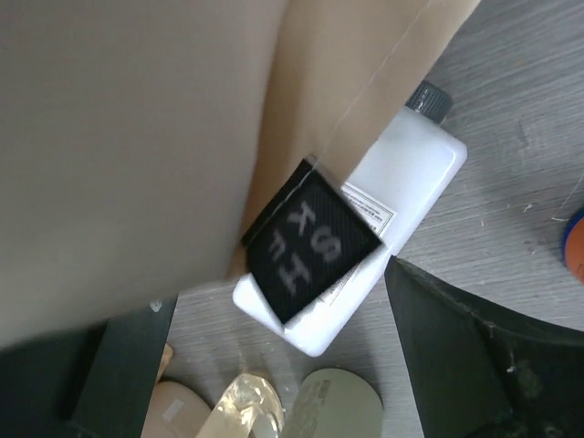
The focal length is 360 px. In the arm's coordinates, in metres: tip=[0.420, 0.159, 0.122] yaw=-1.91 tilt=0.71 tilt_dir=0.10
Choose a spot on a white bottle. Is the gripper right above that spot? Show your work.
White bottle: pixel (411, 164)
Where the gripper would land: (338, 212)
Offset right in the picture ≈ 0.046 m
Offset up in the picture ≈ 0.038 m
Picture right, in the arm's axes = (cos(yaw), sin(yaw)) = (cos(-1.91), sin(-1.91)) = (-0.333, -0.943)
Picture up, in the arm's axes = (-sin(yaw), cos(yaw)) = (0.943, -0.333)
Move = offset right * picture right + offset up * picture up = 0.046 * (-0.333, -0.943) + 0.038 * (0.943, -0.333) = (0.021, -0.056) m
Goal = tip + move = (0.420, 0.159) + (0.021, -0.056) = (0.441, 0.103) m
Distance to move = sqrt(0.021^2 + (-0.056)^2) = 0.060 m
Lined up (within 0.02 m)? 0.060 >= 0.02, so no
